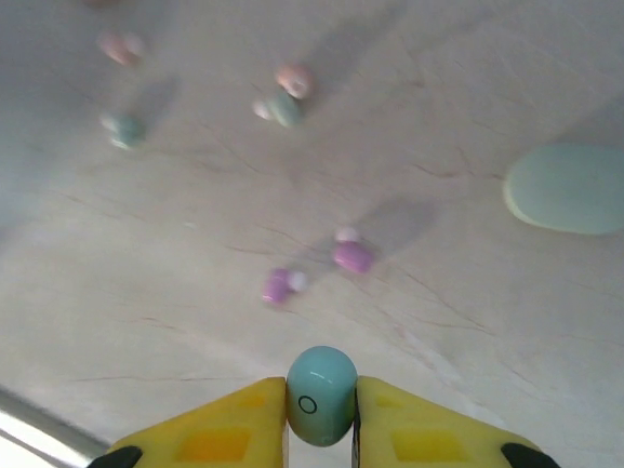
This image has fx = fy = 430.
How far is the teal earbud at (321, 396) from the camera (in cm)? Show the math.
Actual size ≈ 2.0 cm
Endpoints: (321, 346), (321, 446)
Size in the image = 446 - 346 = 100 px
Depth = focal length · actual size / size in the image = 430 · 2.0 / 100 = 8.6 cm
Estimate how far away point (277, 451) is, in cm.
6.5
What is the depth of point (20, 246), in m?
0.305
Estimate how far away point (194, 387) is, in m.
0.271
